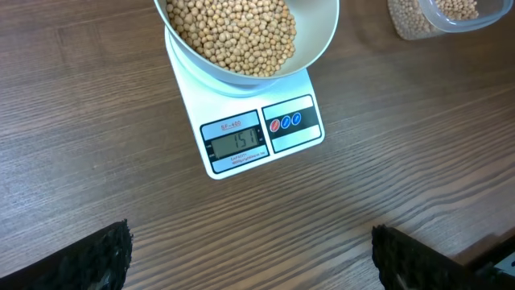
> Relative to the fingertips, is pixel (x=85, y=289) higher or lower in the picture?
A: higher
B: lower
B
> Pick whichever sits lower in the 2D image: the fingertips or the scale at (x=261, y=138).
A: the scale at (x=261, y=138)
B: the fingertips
B
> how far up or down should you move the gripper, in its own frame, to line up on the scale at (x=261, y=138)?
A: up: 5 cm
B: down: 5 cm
B
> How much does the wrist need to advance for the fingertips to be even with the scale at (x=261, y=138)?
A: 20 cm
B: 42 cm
A
